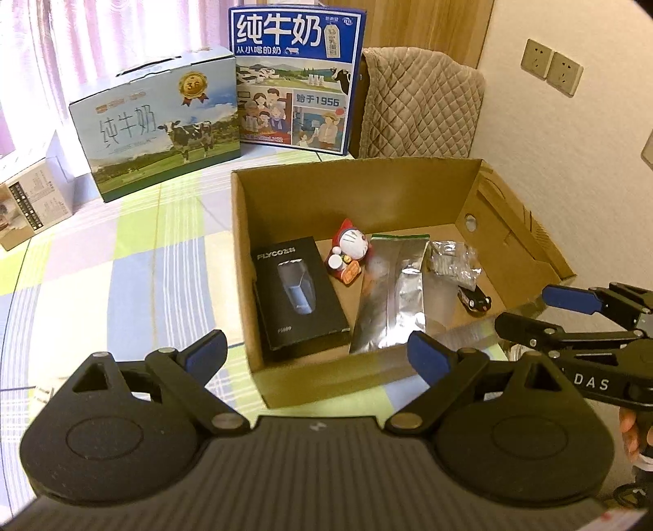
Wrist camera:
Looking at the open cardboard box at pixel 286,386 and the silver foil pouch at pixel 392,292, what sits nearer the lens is the open cardboard box.
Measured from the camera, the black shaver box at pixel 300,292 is 31.0 centimetres away.
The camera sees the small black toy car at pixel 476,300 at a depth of 34.5 centimetres.
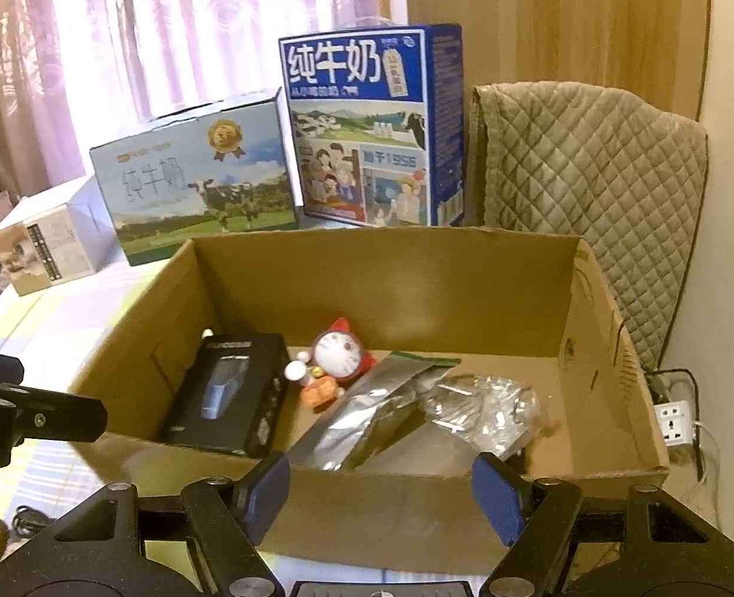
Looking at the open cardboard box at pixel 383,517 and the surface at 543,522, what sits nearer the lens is the surface at 543,522.
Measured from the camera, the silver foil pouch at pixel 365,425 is 27.9 centimetres away.
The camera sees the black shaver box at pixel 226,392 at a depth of 33.1 centimetres.
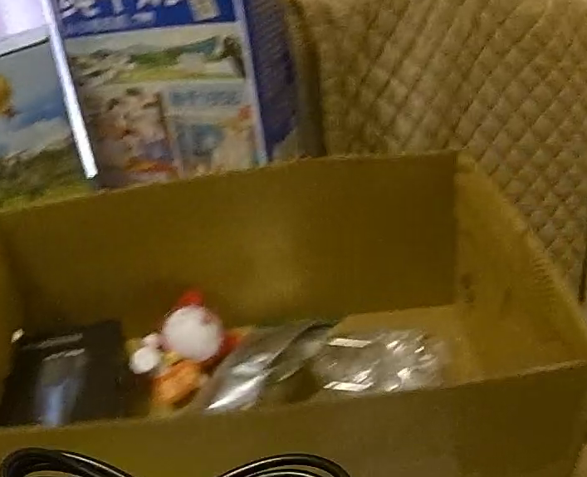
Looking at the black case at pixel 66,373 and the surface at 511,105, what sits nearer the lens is the black case at pixel 66,373.
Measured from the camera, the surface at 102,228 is 41.3 centimetres away.
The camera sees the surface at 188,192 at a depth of 40.7 centimetres.
